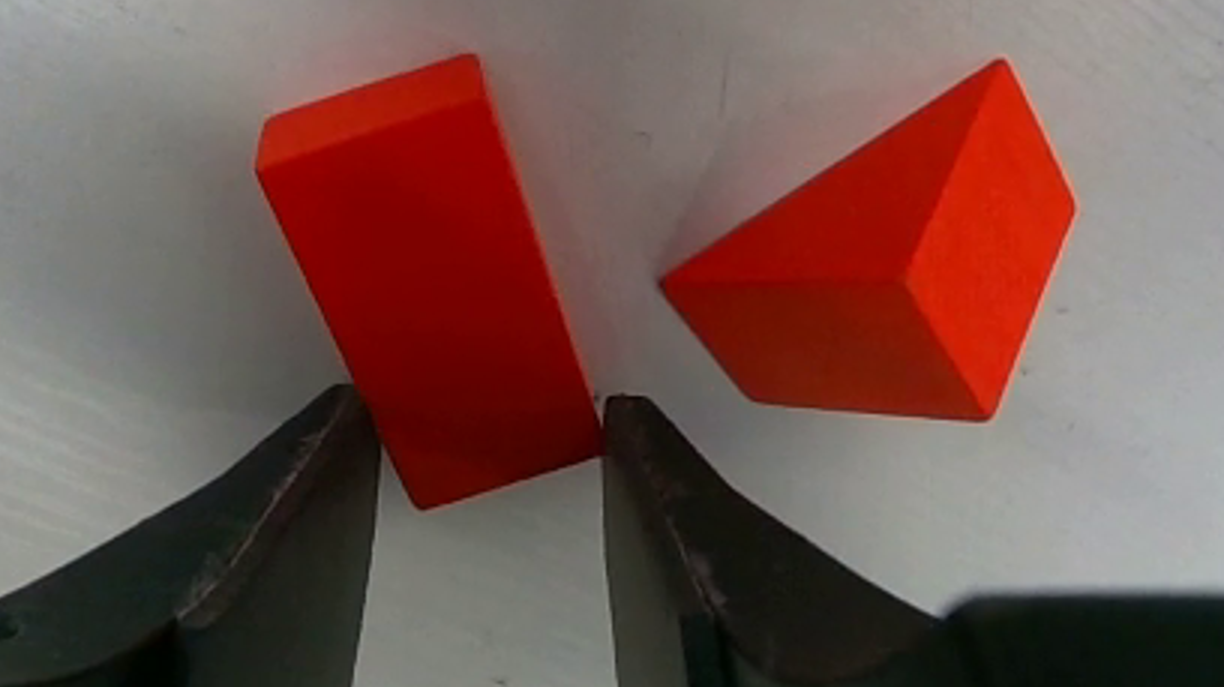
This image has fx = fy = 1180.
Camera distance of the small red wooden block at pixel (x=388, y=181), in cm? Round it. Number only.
12
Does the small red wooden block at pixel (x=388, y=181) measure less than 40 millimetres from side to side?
Yes
